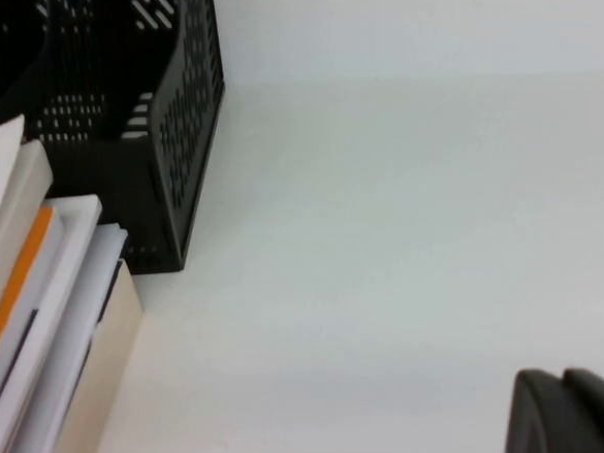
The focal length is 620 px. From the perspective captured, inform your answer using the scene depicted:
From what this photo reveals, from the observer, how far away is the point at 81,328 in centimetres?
28.5

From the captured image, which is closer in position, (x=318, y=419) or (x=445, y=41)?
(x=318, y=419)

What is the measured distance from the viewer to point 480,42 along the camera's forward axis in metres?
0.56

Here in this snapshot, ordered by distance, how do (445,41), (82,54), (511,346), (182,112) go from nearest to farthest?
1. (511,346)
2. (182,112)
3. (82,54)
4. (445,41)

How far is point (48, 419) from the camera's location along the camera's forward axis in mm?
246

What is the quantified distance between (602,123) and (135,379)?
1.302ft

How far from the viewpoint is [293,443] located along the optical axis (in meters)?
0.28

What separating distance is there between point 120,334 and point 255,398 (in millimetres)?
76

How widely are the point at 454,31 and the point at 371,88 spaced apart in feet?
0.28

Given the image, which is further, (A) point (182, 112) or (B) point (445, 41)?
(B) point (445, 41)

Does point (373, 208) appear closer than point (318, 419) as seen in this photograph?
No

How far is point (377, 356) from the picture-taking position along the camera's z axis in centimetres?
31.6

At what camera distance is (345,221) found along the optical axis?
408mm

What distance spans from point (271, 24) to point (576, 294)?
1.146 ft

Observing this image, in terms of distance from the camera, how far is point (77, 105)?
1.467 ft

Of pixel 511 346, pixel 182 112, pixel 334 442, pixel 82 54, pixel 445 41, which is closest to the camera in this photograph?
pixel 334 442

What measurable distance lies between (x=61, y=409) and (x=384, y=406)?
14.1cm

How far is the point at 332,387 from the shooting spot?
302 millimetres

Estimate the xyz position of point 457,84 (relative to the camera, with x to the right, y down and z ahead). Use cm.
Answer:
(13.8, -12.6, 55.9)

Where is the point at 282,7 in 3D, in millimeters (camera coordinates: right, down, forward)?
(-17, -188, 547)

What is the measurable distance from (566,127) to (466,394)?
0.28 meters

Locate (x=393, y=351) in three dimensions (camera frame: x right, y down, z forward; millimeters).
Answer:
(47, 64, 318)

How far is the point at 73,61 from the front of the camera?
46.2 centimetres
